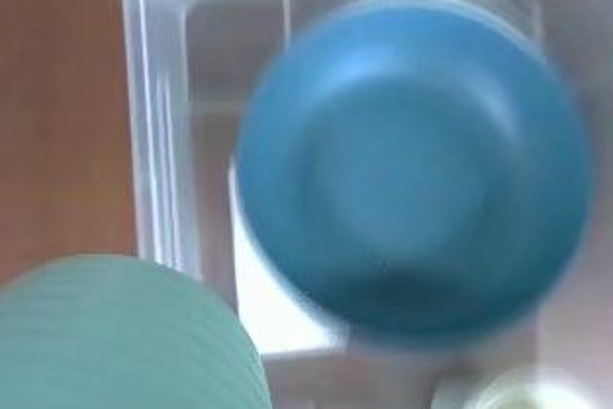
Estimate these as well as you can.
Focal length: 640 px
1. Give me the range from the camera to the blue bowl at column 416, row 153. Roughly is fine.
40 cm.
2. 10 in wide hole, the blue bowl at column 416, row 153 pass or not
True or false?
True.
